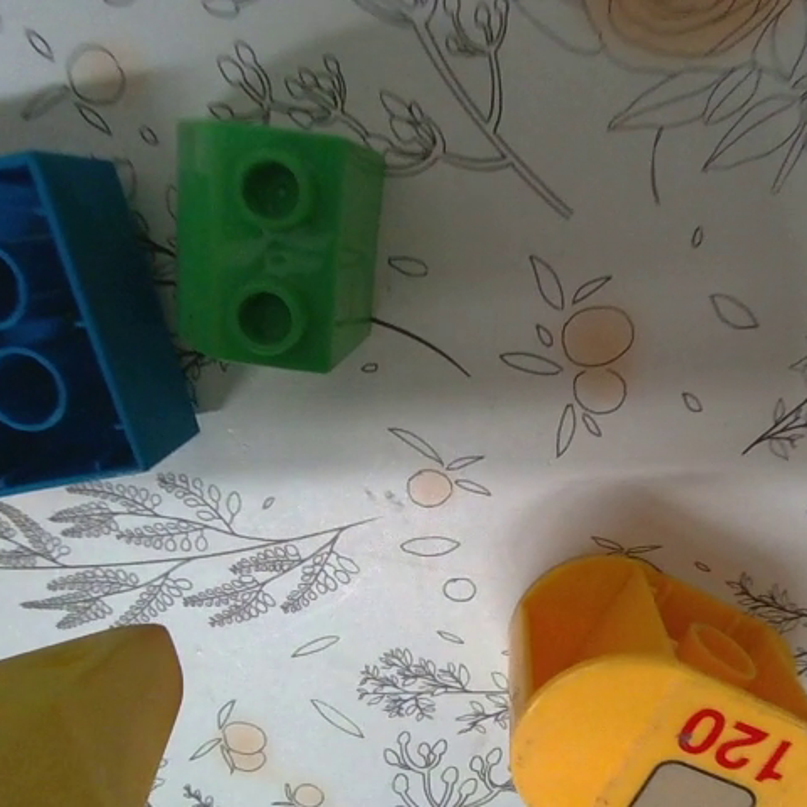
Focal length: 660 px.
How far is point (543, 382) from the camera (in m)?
0.120
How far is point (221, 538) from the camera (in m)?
0.129
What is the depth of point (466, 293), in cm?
11.6
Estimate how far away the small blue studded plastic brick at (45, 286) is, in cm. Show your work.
Actual span ≈ 4.8 cm
Edges: (22, 153), (80, 481)
Apparent span = √((80 - 22)² + (481 - 153)²) = 333 px
Depth = focal length × actual span / apparent span = 660 × 4.8 / 333 = 9.5 cm
